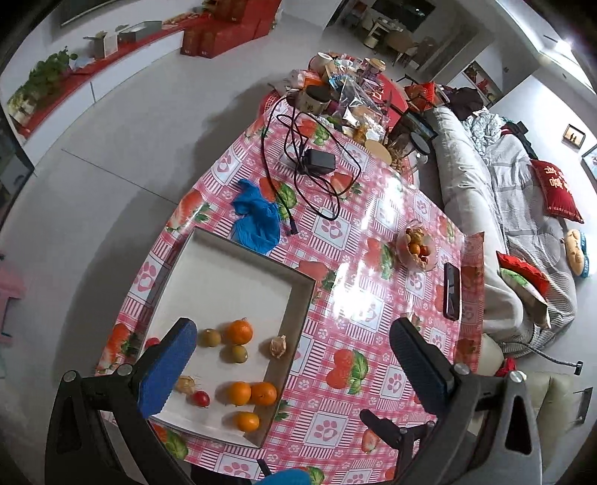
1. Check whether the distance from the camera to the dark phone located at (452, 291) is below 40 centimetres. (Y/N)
N
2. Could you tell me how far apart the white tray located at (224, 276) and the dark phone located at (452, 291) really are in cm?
about 58.9 centimetres
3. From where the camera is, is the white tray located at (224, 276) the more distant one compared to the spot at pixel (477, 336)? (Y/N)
N
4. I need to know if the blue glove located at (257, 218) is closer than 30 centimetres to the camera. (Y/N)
N
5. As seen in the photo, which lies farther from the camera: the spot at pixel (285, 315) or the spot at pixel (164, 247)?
the spot at pixel (285, 315)
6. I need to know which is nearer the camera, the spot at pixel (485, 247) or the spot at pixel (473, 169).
the spot at pixel (485, 247)
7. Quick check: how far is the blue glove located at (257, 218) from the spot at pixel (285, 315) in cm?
about 16.6 centimetres
